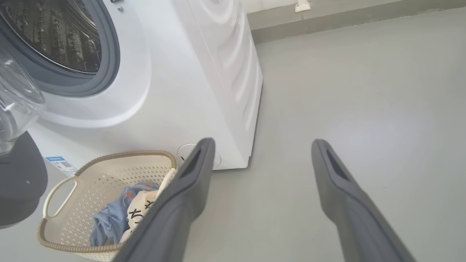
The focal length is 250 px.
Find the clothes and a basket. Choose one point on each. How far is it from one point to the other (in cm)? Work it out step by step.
Clothes: at (121, 216), depth: about 54.7 cm
Basket: at (87, 185), depth: about 62.5 cm
Offset in the image plane: about 14.1 cm
Depth offset = 62.5 - 54.7 = 7.8 cm
Distance = sqrt(offset in the image plane^2 + depth offset^2) = sqrt(14.1^2 + 7.8^2) = 16.1 cm
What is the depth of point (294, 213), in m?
0.540
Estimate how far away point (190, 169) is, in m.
0.091
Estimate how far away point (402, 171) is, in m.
0.542
